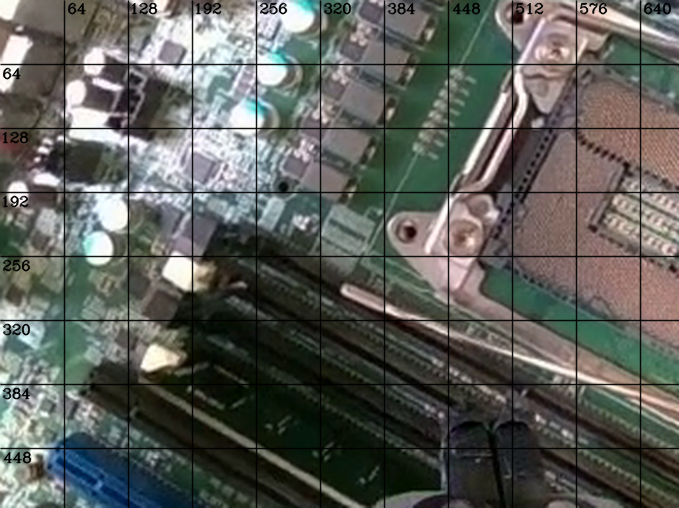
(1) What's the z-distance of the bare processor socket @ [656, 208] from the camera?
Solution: about 18.3 centimeters
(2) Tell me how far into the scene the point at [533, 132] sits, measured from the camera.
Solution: about 18.9 centimeters
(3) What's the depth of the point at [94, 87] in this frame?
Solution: about 21.0 centimeters
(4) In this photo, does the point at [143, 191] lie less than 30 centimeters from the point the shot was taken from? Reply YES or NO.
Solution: YES
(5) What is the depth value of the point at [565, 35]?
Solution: about 18.1 centimeters
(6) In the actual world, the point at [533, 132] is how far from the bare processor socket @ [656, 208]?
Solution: about 3.2 centimeters
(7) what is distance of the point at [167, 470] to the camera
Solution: about 22.0 centimeters
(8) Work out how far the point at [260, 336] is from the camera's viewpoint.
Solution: about 20.5 centimeters
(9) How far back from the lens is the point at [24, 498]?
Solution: about 23.0 centimeters
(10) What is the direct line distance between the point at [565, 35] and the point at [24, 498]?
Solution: about 17.7 centimeters
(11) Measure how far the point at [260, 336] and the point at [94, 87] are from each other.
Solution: about 7.2 centimeters
